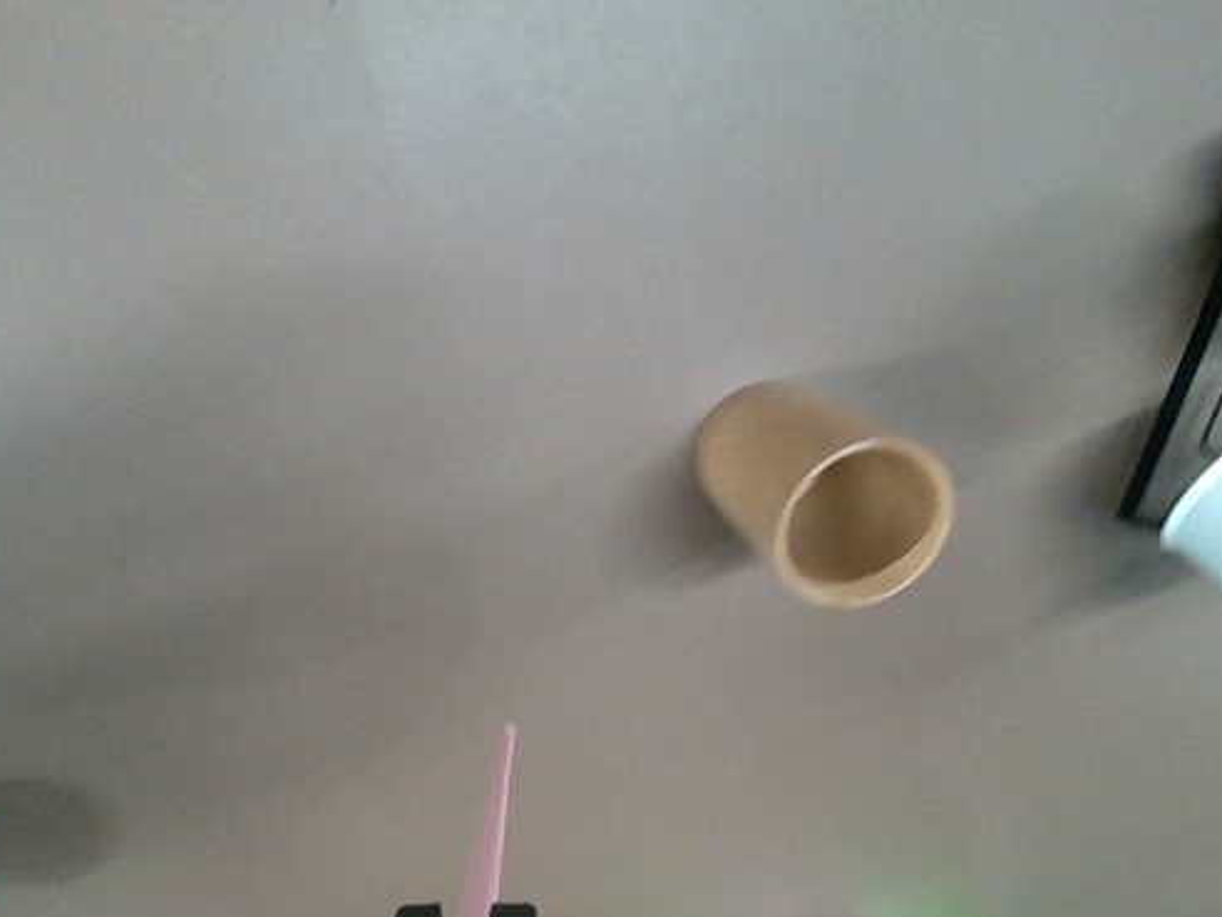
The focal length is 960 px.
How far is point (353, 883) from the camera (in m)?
0.629
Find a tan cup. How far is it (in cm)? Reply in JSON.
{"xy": [868, 508], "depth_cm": 48.7}
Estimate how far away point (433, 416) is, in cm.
50.6
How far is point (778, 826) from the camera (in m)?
0.659
